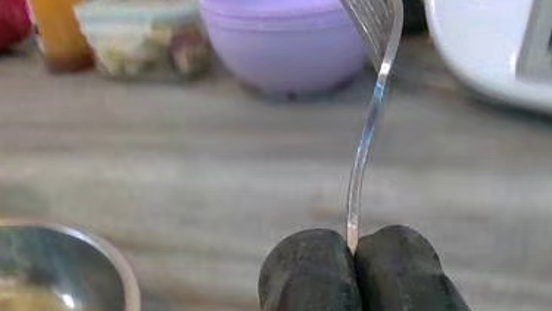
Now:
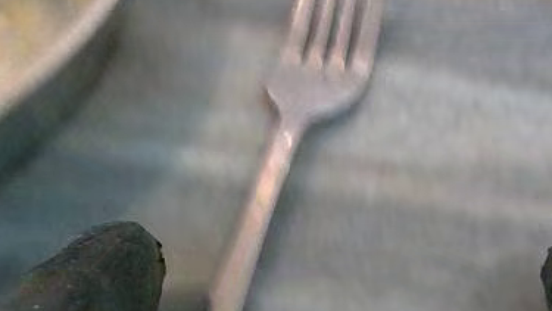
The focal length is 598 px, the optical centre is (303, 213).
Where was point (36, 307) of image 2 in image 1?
on the gripper
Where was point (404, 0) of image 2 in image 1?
out of view
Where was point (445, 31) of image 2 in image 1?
out of view
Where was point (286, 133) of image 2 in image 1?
out of view
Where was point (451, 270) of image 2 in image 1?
out of view
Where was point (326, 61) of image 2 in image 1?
out of view
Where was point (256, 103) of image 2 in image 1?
out of view
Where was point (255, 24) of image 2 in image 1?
out of view
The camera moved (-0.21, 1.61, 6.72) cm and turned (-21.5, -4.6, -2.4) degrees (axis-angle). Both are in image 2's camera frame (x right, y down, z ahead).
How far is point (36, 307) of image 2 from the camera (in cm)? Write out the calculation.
Match in image 1: it moves with the camera, so can't triangulate
Depth by eye ≈ 7.0 cm
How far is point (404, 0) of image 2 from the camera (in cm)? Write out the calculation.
Match in image 1: out of view, so can't triangulate
Depth by eye ≈ 15.5 cm
